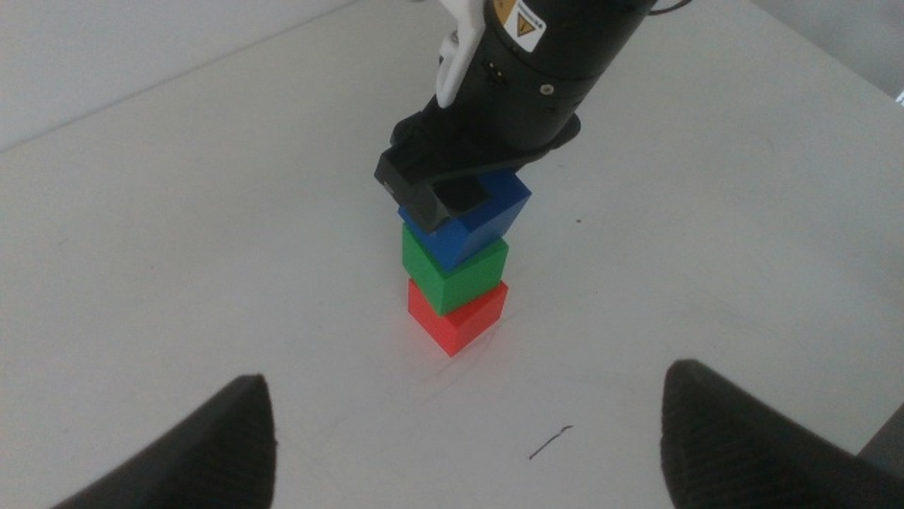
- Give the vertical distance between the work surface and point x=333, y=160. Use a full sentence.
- Measured up from the work surface, point x=333, y=160 is at 0.0 cm.
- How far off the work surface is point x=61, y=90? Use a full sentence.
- Measured up from the work surface, point x=61, y=90 is at 6.4 cm.
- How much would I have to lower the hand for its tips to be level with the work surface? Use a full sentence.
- To bring its tips level with the work surface, the hand must descend 32.2 cm.
